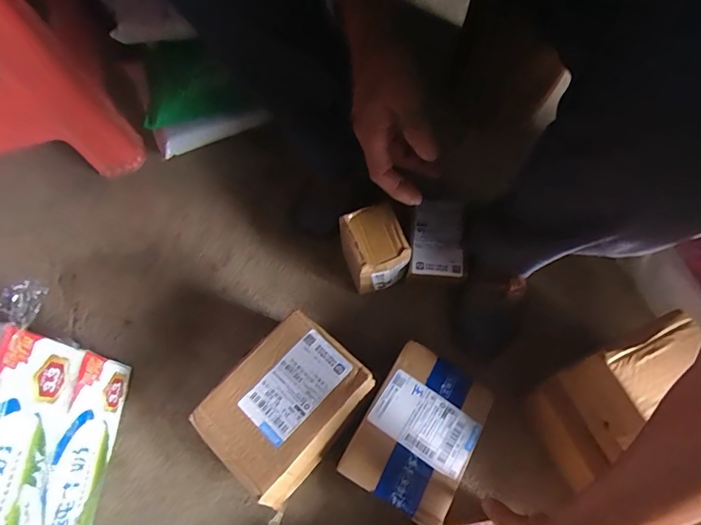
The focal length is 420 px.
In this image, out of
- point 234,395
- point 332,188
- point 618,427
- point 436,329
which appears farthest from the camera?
point 332,188

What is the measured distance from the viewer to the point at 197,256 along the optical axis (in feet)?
2.316

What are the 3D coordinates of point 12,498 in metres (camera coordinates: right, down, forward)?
(-0.327, 0.230, 0.436)

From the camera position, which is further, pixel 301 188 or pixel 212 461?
pixel 301 188

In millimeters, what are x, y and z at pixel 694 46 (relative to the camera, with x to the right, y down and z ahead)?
(279, -175, 321)

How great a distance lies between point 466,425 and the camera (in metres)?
0.519

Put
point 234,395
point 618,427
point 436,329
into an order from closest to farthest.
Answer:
1. point 618,427
2. point 234,395
3. point 436,329

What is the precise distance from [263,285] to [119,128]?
0.414 metres

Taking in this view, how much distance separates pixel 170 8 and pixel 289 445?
2.303 ft

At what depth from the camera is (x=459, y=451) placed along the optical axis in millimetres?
507

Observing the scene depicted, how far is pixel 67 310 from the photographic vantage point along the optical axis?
2.194 ft

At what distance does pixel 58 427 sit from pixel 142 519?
17.4 cm

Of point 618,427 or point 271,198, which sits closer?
point 618,427

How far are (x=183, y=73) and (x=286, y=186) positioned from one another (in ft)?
0.776

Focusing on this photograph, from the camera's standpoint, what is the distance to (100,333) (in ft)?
2.129

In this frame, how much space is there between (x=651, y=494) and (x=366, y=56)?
0.394 metres

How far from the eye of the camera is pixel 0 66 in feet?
1.873

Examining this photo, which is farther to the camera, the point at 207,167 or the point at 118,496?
the point at 207,167

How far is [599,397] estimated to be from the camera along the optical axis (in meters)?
0.443

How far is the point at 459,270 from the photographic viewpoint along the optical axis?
2.001 feet

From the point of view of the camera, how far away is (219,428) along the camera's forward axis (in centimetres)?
51.9

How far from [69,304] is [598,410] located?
29.20 inches

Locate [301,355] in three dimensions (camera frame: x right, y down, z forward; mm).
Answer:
(-62, 120, 547)
